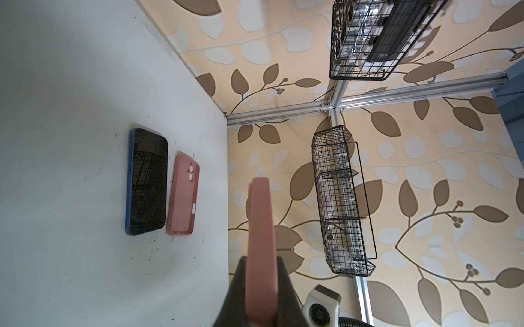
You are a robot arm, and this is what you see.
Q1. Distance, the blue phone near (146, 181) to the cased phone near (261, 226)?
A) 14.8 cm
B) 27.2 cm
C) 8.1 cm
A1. B)

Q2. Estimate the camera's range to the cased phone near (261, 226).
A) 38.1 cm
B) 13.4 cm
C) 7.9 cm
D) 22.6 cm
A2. C)

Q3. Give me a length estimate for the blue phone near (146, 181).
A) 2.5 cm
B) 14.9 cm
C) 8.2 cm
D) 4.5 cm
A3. B)

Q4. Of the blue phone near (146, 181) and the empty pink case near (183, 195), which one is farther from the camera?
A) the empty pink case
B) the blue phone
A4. A)

